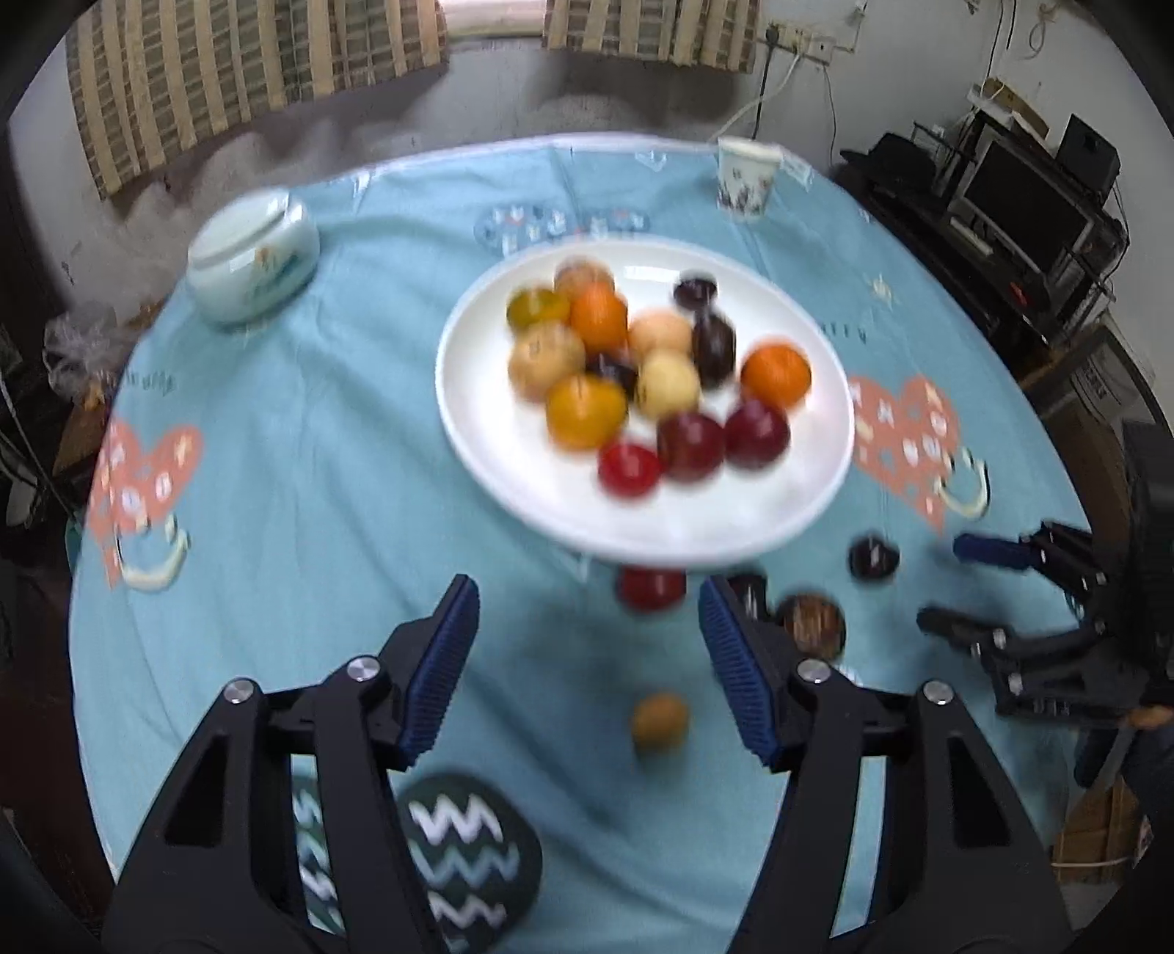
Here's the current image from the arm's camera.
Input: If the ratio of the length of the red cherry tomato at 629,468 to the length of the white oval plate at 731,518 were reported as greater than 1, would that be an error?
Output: yes
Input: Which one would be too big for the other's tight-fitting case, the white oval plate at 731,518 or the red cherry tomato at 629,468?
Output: the white oval plate
